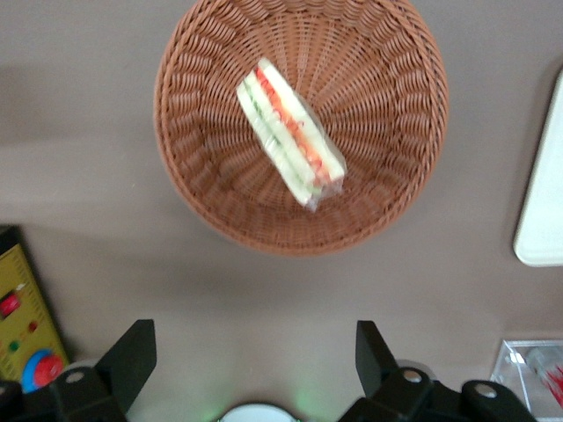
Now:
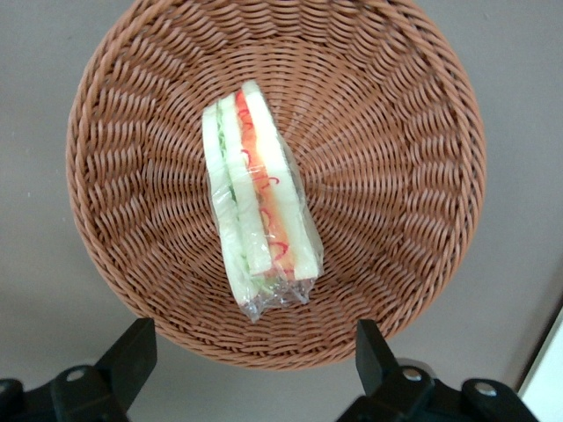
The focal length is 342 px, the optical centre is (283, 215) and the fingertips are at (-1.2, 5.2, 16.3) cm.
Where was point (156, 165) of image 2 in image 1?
[213, 138]
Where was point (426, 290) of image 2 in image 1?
[424, 167]
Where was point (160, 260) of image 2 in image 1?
[236, 201]
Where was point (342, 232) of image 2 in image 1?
[356, 144]
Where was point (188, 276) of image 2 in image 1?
[258, 207]
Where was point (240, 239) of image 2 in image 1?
[291, 166]
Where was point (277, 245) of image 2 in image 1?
[315, 162]
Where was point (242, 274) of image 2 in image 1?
[299, 185]
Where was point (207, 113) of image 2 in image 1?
[239, 91]
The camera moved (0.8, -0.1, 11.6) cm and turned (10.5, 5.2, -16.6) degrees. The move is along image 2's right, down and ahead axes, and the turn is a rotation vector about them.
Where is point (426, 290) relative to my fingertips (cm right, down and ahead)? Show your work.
Match in image 1: (424, 167)
Lens distortion: small
Corrected for the turn = (424, 167) rotated by (-10.5, -5.2, 16.6) degrees = (388, 266)
Shift in x = 388 − 426 = -38 px
Pixels from centre = 388 − 283 = 105 px
Depth = (focal length × move right − pixels from centre × move ahead) ÷ shift = (342 × 0.8 − 105 × 11.6) ÷ (-38) = (273.6 − 1218) ÷ (-38) = -944.4 ÷ (-38) = 24.9 cm
Right of the camera = (x − centre x) × depth ÷ focal length = (426 − 283) × 24.9 ÷ 342 = 10.4 cm
Down from the camera = (y − centre y) × depth ÷ focal length = (290 − 215) × 24.9 ÷ 342 = 5.5 cm
From the fingertips = (right, down, depth) − fingertips = (10.4, 5.5, 24.9) − (-1.2, 5.2, 16.3) = (11.6, 0.3, 8.6) cm
Between the fingers? no
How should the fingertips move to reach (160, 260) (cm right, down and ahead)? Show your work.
Match in image 1: (236, 201)
Lens distortion: small
Corrected for the turn = (236, 201) rotated by (-10.5, -5.2, 16.6) degrees = (201, 246)
Shift in x = 201 − 160 = 41 px
Pixels from centre = 201 − 283 = -82 px
Depth = (focal length × move right − pixels from centre × move ahead) ÷ shift = (342 × 0.8 − (-82) × 11.6) ÷ 41 = (273.6 − (-951.2)) ÷ 41 = 1224.8 ÷ 41 = 29.9 cm
Right of the camera = (x − centre x) × depth ÷ focal length = (160 − 283) × 29.9 ÷ 342 = -10.8 cm
Down from the camera = (y − centre y) × depth ÷ focal length = (260 − 215) × 29.9 ÷ 342 = 3.9 cm
From the fingertips = (right, down, depth) − fingertips = (-10.8, 3.9, 29.9) − (-1.2, 5.2, 16.3) = (-9.6, -1.3, 13.6) cm
Between the fingers? no
